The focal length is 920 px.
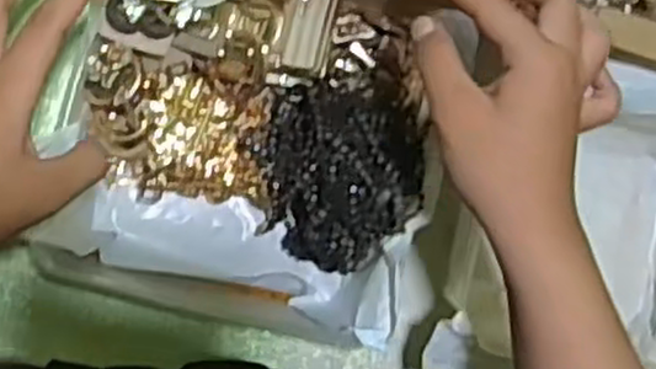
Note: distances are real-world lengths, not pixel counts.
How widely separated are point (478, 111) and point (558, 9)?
69mm

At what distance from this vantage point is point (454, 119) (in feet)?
1.31

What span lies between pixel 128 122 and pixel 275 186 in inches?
3.60

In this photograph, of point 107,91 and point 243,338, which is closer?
point 107,91

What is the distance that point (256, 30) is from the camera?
1.630 feet

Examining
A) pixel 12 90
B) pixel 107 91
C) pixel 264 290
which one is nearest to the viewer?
pixel 12 90

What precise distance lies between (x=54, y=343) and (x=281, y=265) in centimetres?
13.9

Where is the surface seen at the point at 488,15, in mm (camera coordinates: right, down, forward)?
(70, -75, 411)

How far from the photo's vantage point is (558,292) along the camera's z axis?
39.9 cm

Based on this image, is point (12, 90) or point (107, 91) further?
point (107, 91)

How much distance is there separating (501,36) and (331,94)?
142 mm

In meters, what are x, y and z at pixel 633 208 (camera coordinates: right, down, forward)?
(0.194, 0.015, 0.607)

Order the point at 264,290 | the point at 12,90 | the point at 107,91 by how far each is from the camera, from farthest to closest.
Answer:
the point at 264,290
the point at 107,91
the point at 12,90

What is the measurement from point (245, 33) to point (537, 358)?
225 mm

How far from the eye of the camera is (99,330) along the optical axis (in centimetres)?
53.1

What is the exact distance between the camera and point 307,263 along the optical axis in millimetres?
565

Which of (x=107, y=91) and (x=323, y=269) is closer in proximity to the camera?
(x=107, y=91)

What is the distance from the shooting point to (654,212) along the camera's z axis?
60.5cm

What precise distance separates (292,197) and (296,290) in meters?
0.06

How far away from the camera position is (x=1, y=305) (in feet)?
1.72

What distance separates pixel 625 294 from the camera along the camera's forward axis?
1.982 ft

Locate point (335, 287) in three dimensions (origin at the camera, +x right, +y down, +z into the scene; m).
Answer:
(0.003, 0.062, 0.562)

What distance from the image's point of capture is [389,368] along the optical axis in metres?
0.58
